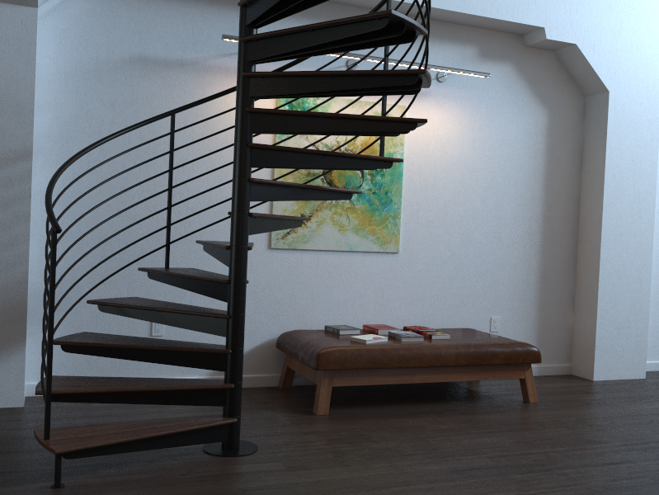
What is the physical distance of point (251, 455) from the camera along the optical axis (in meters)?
3.92

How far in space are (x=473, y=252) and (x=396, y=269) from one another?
2.43ft

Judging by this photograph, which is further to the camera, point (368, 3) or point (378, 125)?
point (368, 3)

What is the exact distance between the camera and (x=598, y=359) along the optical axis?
6.41 metres

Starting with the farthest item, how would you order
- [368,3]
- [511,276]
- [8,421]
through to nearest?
[511,276], [368,3], [8,421]

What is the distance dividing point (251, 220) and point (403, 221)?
218 centimetres

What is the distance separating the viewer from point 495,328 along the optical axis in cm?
635

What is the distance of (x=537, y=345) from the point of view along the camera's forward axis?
6.53 metres

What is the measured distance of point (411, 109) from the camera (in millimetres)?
5981

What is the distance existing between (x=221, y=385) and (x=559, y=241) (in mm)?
3832

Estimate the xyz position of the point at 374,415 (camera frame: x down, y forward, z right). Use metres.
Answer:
(1.12, 4.88, 0.30)

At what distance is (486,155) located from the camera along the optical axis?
246 inches

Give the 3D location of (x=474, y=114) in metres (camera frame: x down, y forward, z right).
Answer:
(-1.13, 6.20, 1.24)

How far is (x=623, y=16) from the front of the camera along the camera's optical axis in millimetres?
6353

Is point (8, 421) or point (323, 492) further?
point (8, 421)

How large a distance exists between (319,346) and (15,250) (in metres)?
2.05

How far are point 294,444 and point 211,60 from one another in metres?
2.85

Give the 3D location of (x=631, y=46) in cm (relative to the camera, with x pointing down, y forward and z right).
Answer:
(-177, 640, 267)

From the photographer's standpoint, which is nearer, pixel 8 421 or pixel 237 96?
pixel 237 96

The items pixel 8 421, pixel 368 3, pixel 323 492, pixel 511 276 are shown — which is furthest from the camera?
pixel 511 276

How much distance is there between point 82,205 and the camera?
5102mm

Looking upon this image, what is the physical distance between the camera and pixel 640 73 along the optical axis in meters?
6.45

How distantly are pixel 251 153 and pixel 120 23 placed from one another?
74.1 inches
